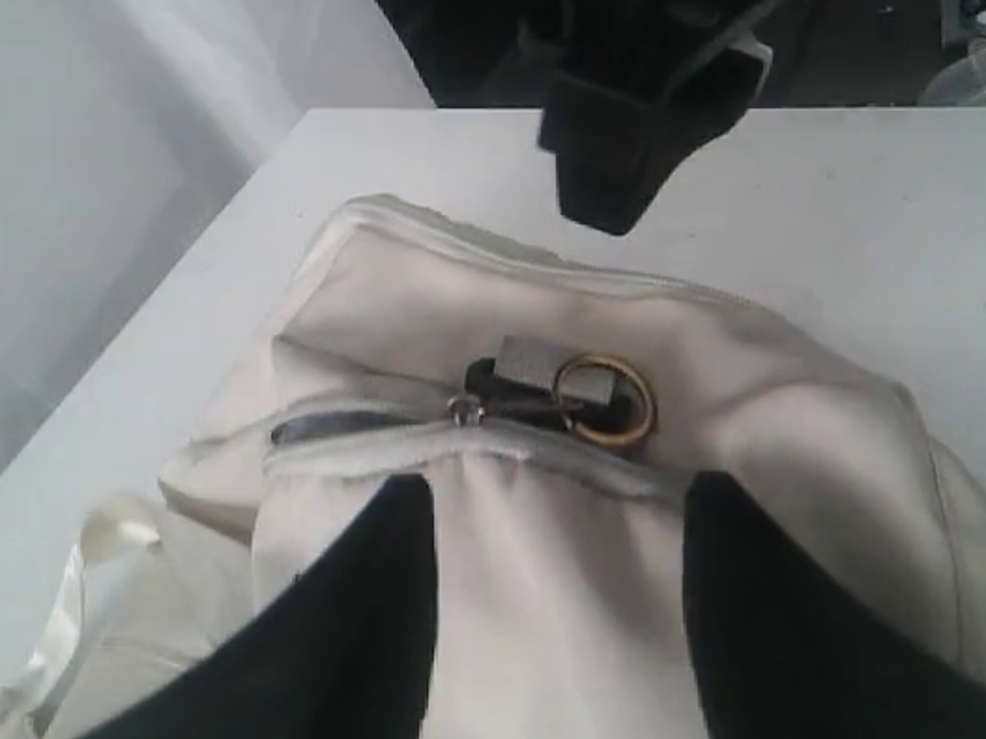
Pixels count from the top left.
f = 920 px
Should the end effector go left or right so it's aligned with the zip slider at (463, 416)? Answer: Left.
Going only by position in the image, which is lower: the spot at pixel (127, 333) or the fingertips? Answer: The fingertips.
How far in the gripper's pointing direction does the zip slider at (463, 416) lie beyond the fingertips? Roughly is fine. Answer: 10 cm.
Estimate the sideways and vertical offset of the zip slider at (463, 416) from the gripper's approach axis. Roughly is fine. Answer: Left: 2 cm and down: 3 cm.
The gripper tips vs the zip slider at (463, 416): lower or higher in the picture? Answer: Lower.
